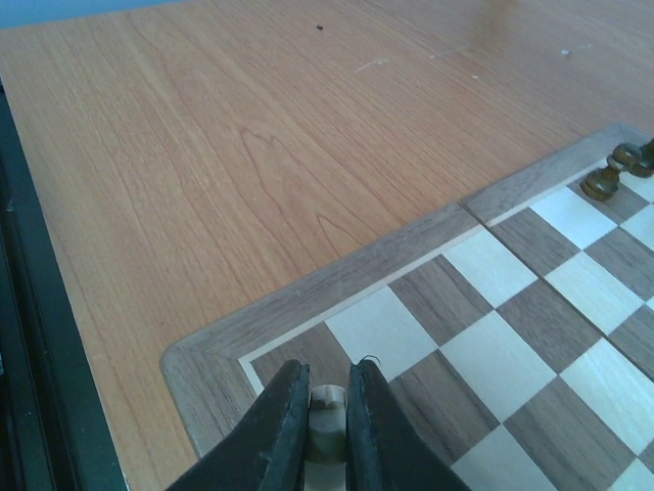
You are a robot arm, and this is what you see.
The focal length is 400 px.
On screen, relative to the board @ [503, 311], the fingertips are lower.
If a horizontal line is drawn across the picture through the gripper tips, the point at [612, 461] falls below it.
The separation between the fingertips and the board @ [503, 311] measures 0.090m.
